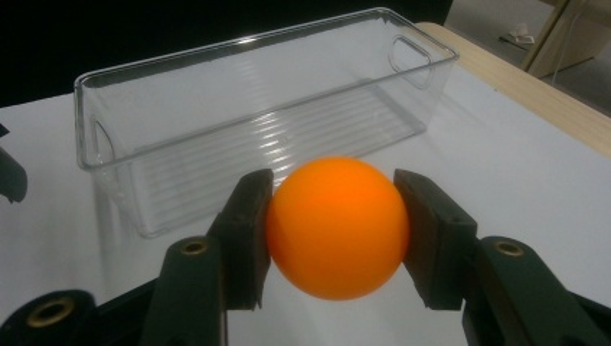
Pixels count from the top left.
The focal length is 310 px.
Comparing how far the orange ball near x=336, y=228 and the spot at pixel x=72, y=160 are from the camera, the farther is the spot at pixel x=72, y=160.
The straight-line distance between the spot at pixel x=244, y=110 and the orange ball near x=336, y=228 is 0.246 m.
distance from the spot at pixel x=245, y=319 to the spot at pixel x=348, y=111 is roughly 0.147 m
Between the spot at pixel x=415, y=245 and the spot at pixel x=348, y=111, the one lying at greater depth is the spot at pixel x=348, y=111.
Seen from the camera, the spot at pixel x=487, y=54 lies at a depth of 0.421 m.
